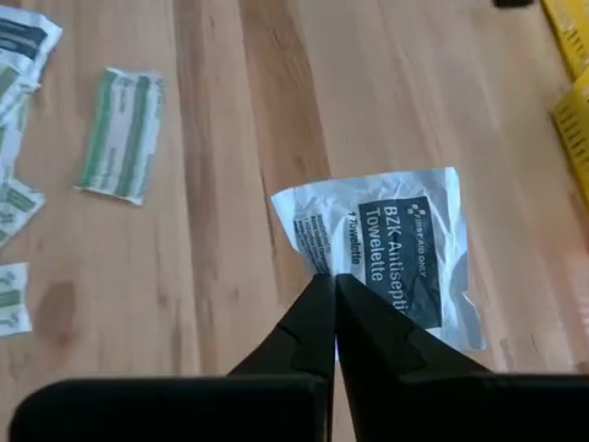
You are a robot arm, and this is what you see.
The point at 241,270 sits 22 cm from the camera.
Measured in 3D, the distance from the point at 177,210 to the point at 437,348 is 18 cm.
A straight line from the point at 392,50 to the point at 446,43 would be 5 cm long.
The distance from the camera to the point at 242,276 is 22 cm.
As for the point at 446,43 and the point at 177,210, the farther away is the point at 446,43.
Along the camera's viewing axis, the point at 433,101 is 29 cm out.
Depth comparison of the point at 392,50 and the point at 437,348: the farther is the point at 392,50.
